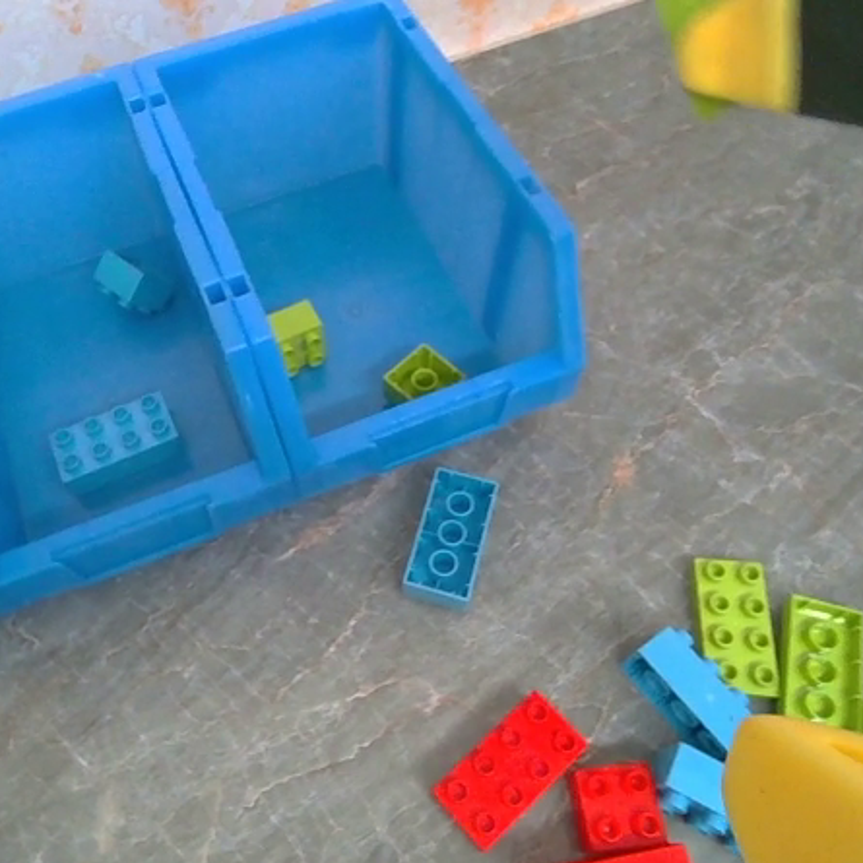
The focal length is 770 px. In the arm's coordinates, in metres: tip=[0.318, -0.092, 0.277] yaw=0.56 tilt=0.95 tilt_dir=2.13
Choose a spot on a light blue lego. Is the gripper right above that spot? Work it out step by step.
Light blue lego: pixel (119, 445)
Going straight down, the gripper lands at: (361, 843)
Error right in the image: about -0.122 m
Error up in the image: about 0.189 m
Image right, in the arm's axes = (cos(yaw), sin(yaw)) = (cos(0.56), sin(0.56)) = (0.847, 0.531)
Image up, in the arm's axes = (-sin(yaw), cos(yaw)) = (-0.531, 0.847)
Move = error right * image right + error up * image up = -0.122 * (0.847, 0.531) + 0.189 * (-0.531, 0.847) = (-0.204, 0.095) m
Target = tip + move = (0.318, -0.092) + (-0.204, 0.095) = (0.114, 0.003) m
Length of the move = sqrt((-0.204)^2 + 0.095^2) = 0.225 m
Lined up (within 0.02 m)? 0.225 >= 0.02, so no
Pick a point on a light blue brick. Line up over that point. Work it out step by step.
Light blue brick: pixel (687, 774)
Going straight down, the gripper lands at: (361, 843)
Error right in the image: about 0.133 m
Error up in the image: about 0.022 m
Image right, in the arm's axes = (cos(yaw), sin(yaw)) = (cos(0.56), sin(0.56)) = (0.847, 0.531)
Image up, in the arm's axes = (-sin(yaw), cos(yaw)) = (-0.531, 0.847)
Move = error right * image right + error up * image up = 0.133 * (0.847, 0.531) + 0.022 * (-0.531, 0.847) = (0.101, 0.089) m
Target = tip + move = (0.318, -0.092) + (0.101, 0.089) = (0.419, -0.003) m
Length of the move = sqrt(0.101^2 + 0.089^2) = 0.135 m
Lined up before moving (within 0.02 m)? 0.135 >= 0.02, so no
